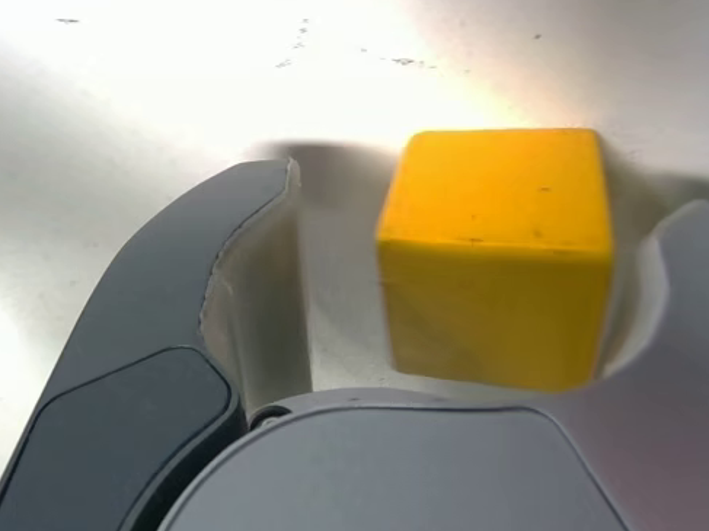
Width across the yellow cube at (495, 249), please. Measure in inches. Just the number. 1.5
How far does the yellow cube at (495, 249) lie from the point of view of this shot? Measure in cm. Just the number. 9.5
